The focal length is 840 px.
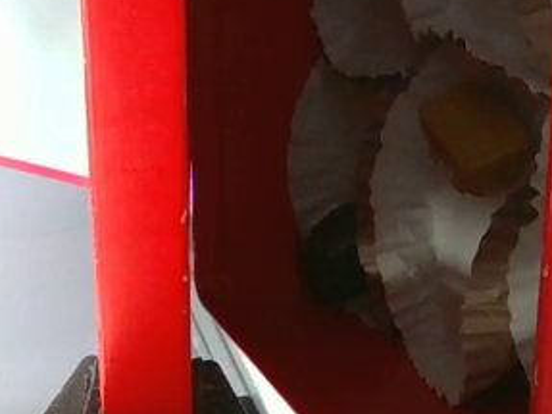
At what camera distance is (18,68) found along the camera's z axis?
395mm

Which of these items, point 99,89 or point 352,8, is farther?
point 352,8

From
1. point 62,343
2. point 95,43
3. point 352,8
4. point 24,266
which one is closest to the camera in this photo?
point 95,43

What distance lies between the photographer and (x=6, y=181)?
1.907ft

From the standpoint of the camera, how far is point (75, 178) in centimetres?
40.5

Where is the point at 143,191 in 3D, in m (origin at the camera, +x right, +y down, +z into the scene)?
(-0.015, -0.002, 0.094)

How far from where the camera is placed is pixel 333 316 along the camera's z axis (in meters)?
0.278

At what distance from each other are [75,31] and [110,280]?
302mm

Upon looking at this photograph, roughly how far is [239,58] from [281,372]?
117 mm

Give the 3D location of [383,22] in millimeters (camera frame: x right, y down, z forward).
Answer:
(31, -55, 262)

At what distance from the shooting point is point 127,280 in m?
0.096

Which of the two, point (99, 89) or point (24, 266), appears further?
point (24, 266)

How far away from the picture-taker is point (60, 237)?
0.614m

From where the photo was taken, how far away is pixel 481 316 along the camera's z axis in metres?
0.204

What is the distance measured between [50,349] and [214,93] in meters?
0.429

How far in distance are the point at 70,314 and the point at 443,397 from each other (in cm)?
48.5

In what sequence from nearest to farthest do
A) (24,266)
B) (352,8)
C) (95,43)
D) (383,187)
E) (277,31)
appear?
(95,43) → (383,187) → (352,8) → (277,31) → (24,266)

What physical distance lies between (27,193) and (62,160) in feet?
0.660

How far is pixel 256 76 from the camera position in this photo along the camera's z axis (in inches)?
11.59

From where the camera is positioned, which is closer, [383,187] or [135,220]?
[135,220]

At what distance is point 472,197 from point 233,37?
4.25 inches

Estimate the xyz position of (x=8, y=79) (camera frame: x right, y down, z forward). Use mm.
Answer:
(-131, -62, 400)

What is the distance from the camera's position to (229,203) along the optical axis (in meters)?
0.297
